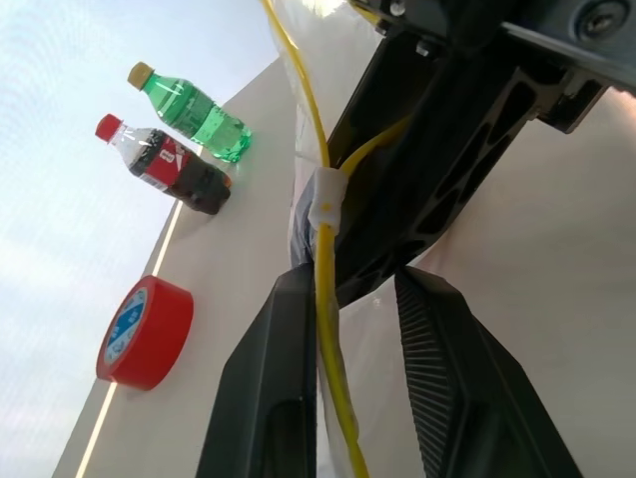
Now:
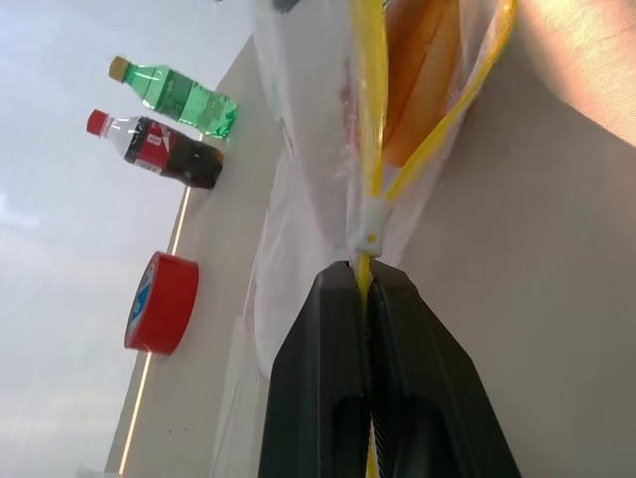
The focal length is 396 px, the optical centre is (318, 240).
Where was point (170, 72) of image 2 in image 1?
[193, 89]
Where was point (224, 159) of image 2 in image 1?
[231, 186]
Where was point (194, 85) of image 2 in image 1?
[213, 106]
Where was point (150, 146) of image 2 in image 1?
[161, 162]
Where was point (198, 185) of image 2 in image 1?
[200, 209]
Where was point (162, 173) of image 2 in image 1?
[166, 191]
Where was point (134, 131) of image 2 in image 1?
[145, 143]
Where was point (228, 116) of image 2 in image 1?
[241, 142]
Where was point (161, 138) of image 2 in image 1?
[174, 155]
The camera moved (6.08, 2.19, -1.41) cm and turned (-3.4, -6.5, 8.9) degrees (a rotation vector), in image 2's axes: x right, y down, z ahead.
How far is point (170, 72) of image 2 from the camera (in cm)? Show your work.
Match in image 1: (193, 89)
Lens distortion: small
With the camera's turn undone = (193, 89) rotated by (3.4, 6.5, -8.9) degrees = (215, 85)
Shift in x = 215 − 170 = 45 px
Pixels from centre = 215 − 318 = -103 px
Depth = (focal length × move right − pixels from centre × move ahead) / shift = (396 × 6.08 − (-103) × (-1.41)) / 45 = (2407.68 − 145.23) / 45 = 2262.45 / 45 = 50.3 cm
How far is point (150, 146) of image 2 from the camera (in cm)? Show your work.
Match in image 1: (161, 162)
Lens distortion: small
With the camera's turn undone = (161, 162) rotated by (3.4, 6.5, -8.9) degrees = (198, 162)
Shift in x = 198 − 150 = 48 px
Pixels from centre = 198 − 318 = -120 px
Depth = (focal length × move right − pixels from centre × move ahead) / shift = (396 × 6.08 − (-120) × (-1.41)) / 48 = (2407.68 − 169.2) / 48 = 2238.48 / 48 = 46.6 cm
